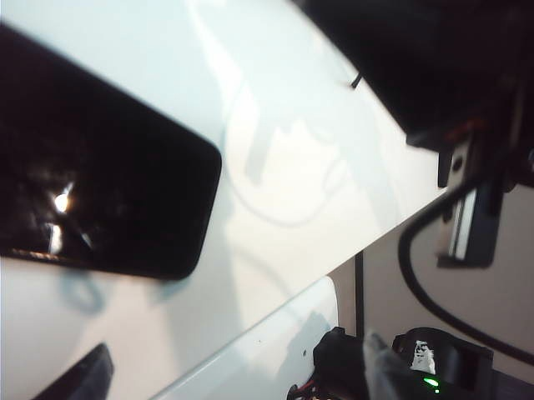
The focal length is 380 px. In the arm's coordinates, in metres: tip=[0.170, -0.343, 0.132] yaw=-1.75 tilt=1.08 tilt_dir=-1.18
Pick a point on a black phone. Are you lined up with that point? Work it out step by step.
Black phone: pixel (108, 183)
Where the gripper would land, going straight down: (29, 288)
Error right in the image ≈ 0.025 m
Error up in the image ≈ 0.043 m
Image right, in the arm's axes = (cos(yaw), sin(yaw)) = (cos(-1.75), sin(-1.75)) = (-0.178, -0.984)
Image up, in the arm's axes = (-sin(yaw), cos(yaw)) = (0.984, -0.178)
Move = error right × image right + error up × image up = 0.025 × (-0.178, -0.984) + 0.043 × (0.984, -0.178) = (0.038, -0.032) m
Goal = tip + move = (0.170, -0.343) + (0.038, -0.032) = (0.208, -0.375) m
Length of the move = √(0.038² + (-0.032)²) = 0.050 m
Lined up (within 0.02 m)? 0.050 ≥ 0.02, so no
